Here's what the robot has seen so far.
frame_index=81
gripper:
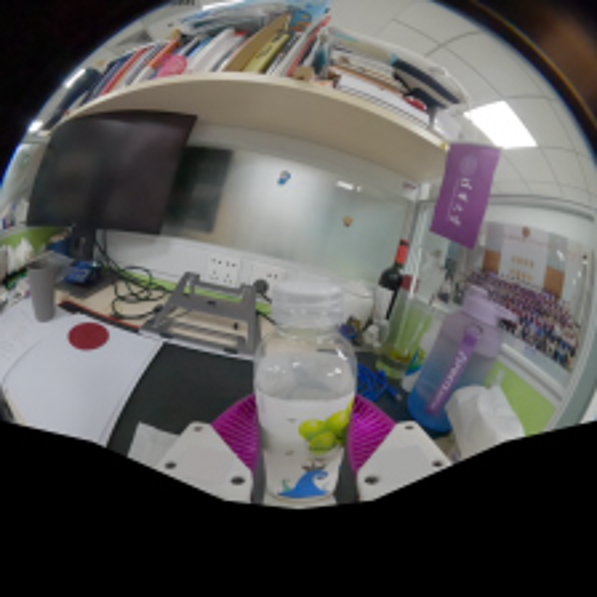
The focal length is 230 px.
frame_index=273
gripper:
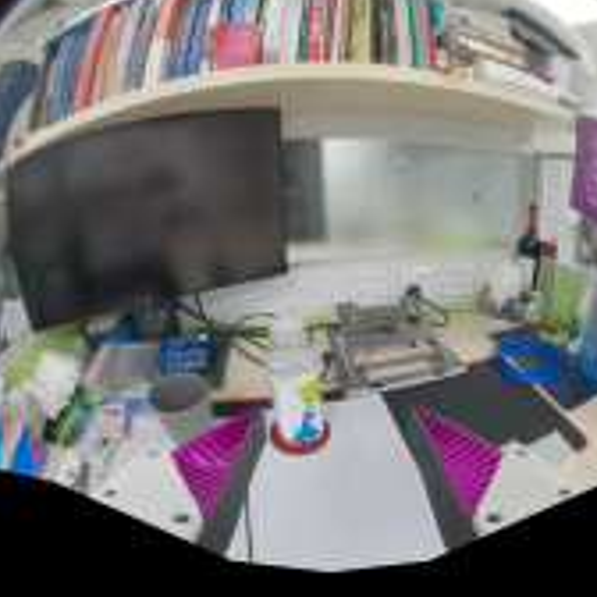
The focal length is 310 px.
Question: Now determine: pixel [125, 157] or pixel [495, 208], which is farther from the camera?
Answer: It's pixel [495, 208].

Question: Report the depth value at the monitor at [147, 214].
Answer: About 46.8 cm.

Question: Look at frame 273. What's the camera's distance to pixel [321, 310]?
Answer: I'd estimate 69.3 cm.

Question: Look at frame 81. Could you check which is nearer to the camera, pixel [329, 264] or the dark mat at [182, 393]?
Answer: The dark mat at [182, 393] sits closer.

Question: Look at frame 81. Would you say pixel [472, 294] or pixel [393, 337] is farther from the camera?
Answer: Pixel [393, 337] is farther.

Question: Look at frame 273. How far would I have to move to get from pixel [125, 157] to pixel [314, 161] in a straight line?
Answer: Roughly 36.3 cm.

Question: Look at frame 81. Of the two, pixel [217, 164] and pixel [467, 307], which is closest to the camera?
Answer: Pixel [467, 307] is closer to the camera.

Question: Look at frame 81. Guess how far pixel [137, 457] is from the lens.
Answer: It's 13.2 cm away.

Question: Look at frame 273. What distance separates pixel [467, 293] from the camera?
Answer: It's about 68.7 cm away.

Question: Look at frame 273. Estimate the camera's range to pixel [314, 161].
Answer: It's roughly 58.0 cm from the lens.

